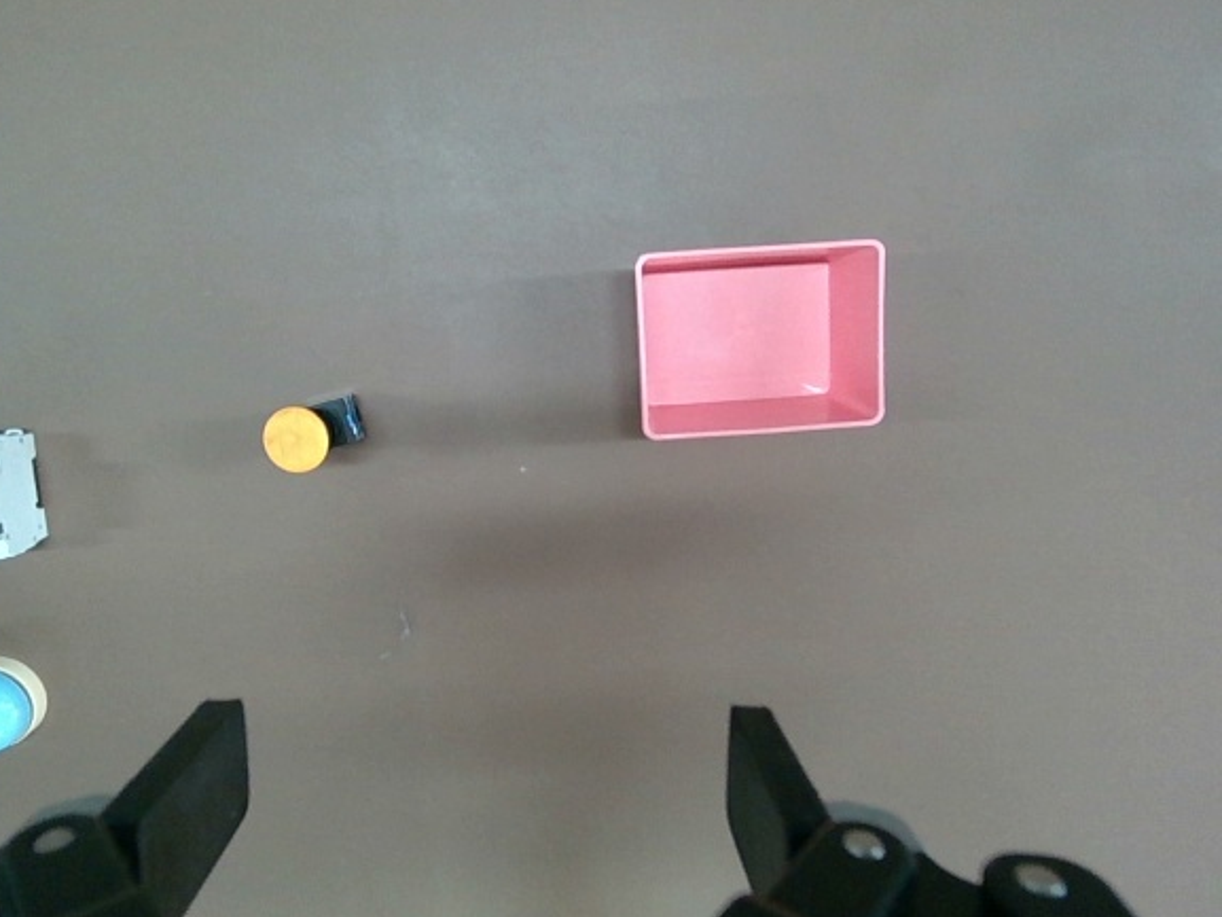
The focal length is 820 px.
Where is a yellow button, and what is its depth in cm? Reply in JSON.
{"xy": [297, 441], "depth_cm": 47.6}
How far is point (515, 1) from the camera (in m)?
0.507
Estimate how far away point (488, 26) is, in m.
0.509
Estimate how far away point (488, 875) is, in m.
0.616
